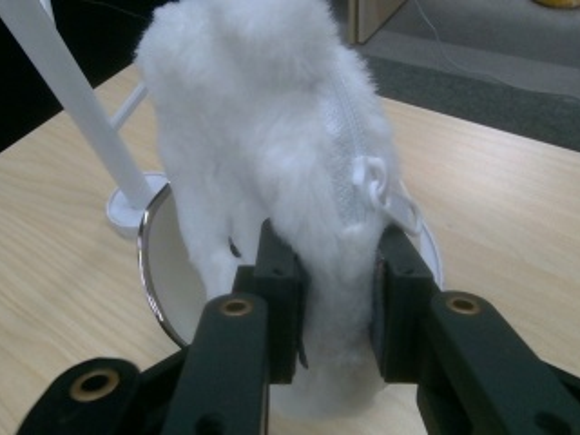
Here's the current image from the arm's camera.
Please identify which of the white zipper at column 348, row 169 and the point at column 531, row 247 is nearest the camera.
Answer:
The white zipper at column 348, row 169
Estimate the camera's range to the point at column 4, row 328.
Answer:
26.9 cm
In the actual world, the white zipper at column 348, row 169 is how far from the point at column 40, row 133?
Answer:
43.1 cm
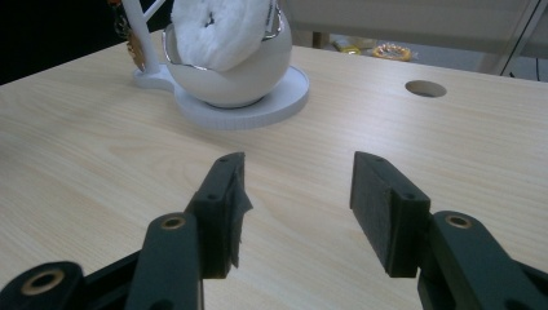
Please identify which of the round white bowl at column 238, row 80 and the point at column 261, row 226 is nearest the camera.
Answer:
The point at column 261, row 226
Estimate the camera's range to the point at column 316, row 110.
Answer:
33.0 cm
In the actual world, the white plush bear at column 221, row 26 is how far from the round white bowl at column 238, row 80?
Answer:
5.1 cm
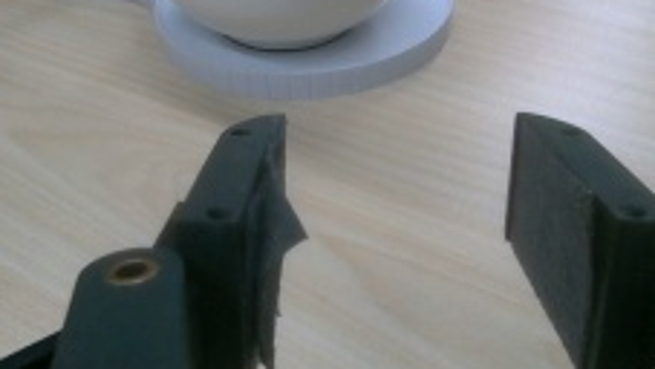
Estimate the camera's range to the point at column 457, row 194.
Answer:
25.4 cm
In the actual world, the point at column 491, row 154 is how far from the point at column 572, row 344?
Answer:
19.5 cm
